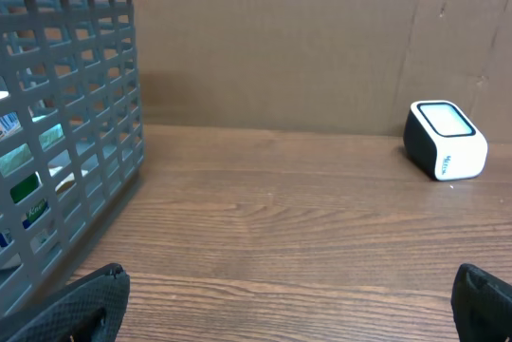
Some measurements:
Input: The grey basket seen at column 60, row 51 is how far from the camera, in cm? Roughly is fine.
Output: 23 cm
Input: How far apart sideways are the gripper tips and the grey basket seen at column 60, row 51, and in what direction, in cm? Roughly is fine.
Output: Left 17 cm
